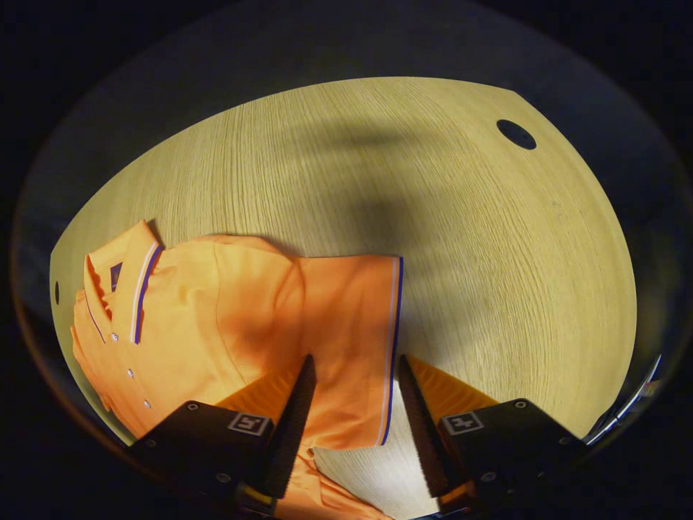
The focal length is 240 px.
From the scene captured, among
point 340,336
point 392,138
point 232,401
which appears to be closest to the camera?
point 232,401

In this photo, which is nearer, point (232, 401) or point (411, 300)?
point (232, 401)

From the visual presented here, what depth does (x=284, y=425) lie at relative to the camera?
69mm

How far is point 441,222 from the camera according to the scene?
15.3 centimetres

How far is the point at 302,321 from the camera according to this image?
141 millimetres

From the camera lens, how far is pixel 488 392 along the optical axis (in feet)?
0.40

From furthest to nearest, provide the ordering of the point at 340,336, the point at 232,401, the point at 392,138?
the point at 392,138 > the point at 340,336 > the point at 232,401

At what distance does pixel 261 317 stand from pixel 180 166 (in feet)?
0.65

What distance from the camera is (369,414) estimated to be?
12.4 centimetres

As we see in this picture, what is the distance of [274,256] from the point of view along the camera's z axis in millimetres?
150

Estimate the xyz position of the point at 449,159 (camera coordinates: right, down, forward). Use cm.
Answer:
(8.6, -9.6, 16.5)

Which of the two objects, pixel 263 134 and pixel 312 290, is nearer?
pixel 312 290

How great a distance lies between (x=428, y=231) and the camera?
15.2 centimetres

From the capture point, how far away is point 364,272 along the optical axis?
14.7 centimetres

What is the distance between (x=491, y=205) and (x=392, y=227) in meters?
0.09

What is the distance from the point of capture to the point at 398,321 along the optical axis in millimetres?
140

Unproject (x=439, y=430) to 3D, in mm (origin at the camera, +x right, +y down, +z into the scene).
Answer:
(35, 73, 59)

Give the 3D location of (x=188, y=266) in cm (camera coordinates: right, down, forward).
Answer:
(-12.3, 0.5, 15.1)

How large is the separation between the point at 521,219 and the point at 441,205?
0.08 meters

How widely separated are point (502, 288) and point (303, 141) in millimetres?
208

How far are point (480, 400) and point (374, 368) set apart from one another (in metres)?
0.07

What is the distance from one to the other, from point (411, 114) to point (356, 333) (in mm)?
225
